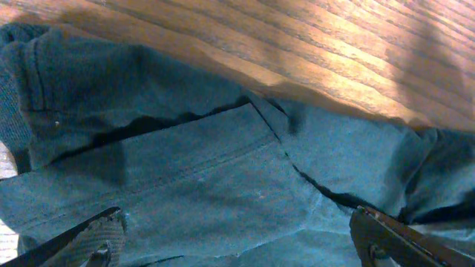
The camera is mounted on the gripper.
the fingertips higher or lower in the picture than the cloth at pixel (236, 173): lower
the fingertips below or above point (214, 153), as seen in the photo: below
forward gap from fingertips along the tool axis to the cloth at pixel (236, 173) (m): 0.040
